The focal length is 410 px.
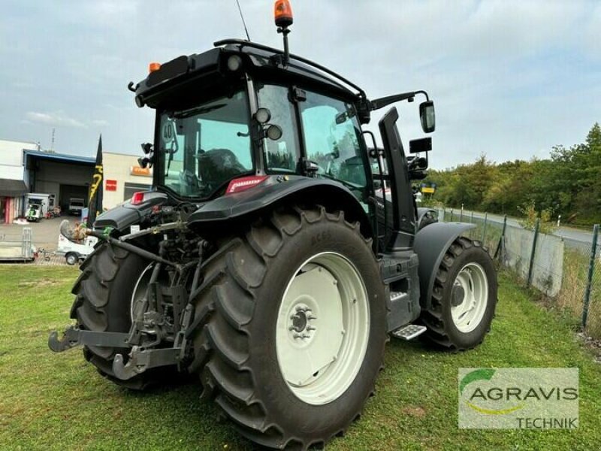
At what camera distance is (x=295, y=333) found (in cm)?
270

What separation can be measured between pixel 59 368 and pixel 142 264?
1.52 metres

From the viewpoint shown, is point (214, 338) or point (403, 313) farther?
point (403, 313)

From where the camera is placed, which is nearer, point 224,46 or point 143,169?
point 224,46

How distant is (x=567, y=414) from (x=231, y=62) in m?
3.40

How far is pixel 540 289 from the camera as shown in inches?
279

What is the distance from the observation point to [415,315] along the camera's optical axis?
3.87 metres

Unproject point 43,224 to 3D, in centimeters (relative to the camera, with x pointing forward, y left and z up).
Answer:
(3622, 2261, 10)

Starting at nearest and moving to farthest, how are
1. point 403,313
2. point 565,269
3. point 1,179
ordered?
point 403,313 < point 565,269 < point 1,179

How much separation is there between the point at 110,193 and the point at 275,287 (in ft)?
99.3

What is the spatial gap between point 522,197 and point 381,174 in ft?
148

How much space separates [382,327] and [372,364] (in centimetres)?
26

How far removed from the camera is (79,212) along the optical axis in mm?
42938

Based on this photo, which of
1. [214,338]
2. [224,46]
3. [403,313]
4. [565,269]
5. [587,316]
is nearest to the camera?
[214,338]

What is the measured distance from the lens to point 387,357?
3.99 meters

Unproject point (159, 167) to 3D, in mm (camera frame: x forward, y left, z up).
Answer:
(3562, 1217, 503)

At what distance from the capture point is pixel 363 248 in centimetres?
288

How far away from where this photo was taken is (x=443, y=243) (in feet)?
13.8

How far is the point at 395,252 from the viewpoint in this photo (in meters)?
4.06

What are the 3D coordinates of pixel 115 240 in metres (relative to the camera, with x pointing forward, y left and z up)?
(2.79, 1.25, -0.10)

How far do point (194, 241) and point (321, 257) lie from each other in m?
0.91

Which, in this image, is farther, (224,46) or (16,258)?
(16,258)

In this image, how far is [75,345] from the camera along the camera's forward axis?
279 centimetres
